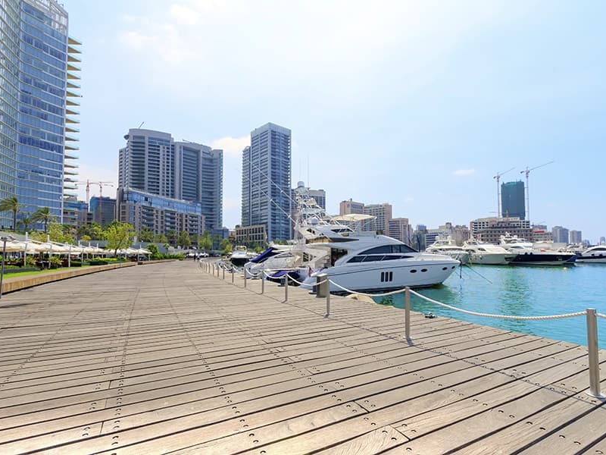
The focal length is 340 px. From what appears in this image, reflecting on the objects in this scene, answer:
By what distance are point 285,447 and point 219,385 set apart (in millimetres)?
1440

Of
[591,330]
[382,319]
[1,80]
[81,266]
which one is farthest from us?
[1,80]

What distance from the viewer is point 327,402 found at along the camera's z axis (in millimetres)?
3287

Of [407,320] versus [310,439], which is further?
[407,320]

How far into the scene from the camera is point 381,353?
16.1 ft

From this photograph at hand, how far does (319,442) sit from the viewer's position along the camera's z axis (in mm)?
2585

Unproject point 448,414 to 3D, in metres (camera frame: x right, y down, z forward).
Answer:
(1.32, 1.69, 3.02)

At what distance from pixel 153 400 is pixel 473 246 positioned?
68877 mm

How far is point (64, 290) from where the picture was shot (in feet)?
46.8

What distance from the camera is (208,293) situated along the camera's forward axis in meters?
12.9

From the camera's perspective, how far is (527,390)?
11.5 feet

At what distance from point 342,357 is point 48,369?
3.75 metres

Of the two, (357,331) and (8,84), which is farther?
(8,84)

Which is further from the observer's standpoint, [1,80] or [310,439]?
[1,80]

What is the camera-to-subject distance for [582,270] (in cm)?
4646

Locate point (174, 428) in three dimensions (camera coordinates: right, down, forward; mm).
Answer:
(-1053, 1650, 2823)

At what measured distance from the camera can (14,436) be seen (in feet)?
8.94

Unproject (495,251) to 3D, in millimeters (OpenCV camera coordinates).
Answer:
(33930, 4177, 58088)

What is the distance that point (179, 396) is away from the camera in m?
3.47

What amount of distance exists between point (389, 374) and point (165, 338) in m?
3.93

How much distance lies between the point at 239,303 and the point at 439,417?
7.73 metres

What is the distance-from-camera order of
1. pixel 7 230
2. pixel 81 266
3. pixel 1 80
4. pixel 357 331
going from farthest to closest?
1. pixel 1 80
2. pixel 7 230
3. pixel 81 266
4. pixel 357 331

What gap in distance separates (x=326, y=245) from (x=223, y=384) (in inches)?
779
